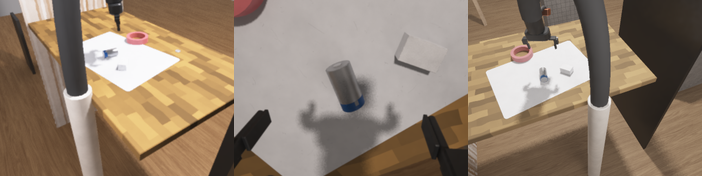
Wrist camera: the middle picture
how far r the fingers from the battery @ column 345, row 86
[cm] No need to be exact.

10

